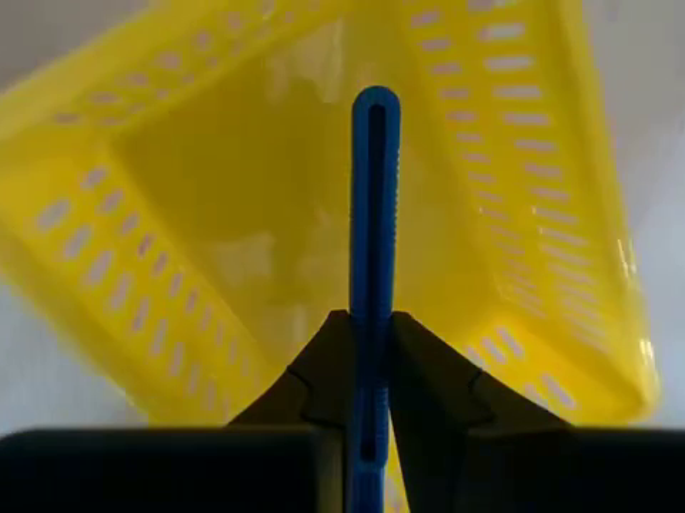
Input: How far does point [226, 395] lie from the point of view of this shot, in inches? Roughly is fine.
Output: 5
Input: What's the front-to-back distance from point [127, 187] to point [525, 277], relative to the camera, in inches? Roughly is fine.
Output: 1
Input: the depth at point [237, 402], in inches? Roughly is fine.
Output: 5
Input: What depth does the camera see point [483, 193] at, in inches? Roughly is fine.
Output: 6
